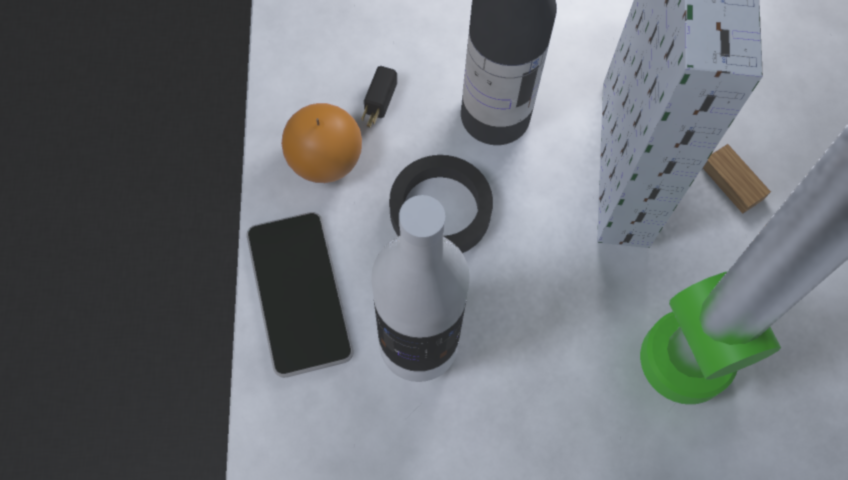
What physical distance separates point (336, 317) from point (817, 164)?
0.492 m

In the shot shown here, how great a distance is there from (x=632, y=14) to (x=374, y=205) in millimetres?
314

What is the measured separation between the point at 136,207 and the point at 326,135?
112.9cm

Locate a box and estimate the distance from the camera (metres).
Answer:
[670,106], 0.654 metres

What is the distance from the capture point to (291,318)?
0.856 meters

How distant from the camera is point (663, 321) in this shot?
0.832 meters

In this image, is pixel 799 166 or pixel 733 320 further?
pixel 799 166

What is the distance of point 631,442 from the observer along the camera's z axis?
82.3 cm

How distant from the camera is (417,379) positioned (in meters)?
0.833

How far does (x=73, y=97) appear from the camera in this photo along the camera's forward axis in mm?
1967

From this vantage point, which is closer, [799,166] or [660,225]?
[660,225]

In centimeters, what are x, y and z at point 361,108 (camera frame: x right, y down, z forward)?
(-6.7, -14.2, 95.6)

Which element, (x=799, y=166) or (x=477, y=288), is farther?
(x=799, y=166)

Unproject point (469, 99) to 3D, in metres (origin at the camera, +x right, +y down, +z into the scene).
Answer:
(0.046, -0.141, 0.891)

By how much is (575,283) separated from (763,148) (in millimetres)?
261

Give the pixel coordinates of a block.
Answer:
[735,178]

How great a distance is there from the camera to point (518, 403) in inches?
32.90

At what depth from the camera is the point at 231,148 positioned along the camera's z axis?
192.4cm

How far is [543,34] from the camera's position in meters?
0.774
